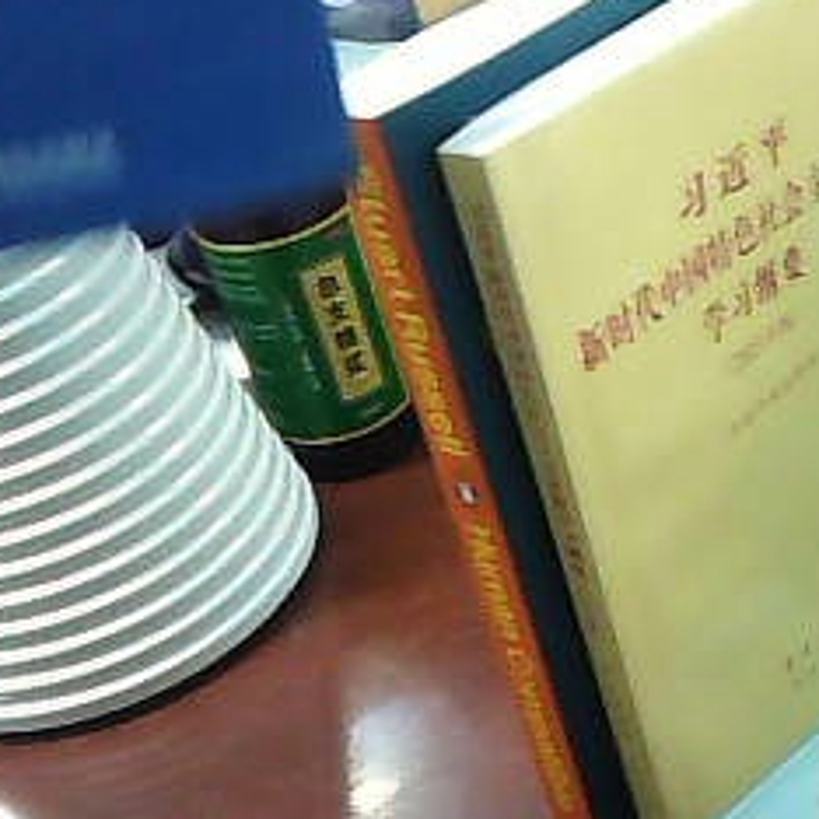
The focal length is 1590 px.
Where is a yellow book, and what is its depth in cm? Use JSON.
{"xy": [659, 194], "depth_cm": 34.6}
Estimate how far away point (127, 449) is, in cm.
52.0
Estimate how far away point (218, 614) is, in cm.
54.7
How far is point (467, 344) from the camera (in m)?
0.350
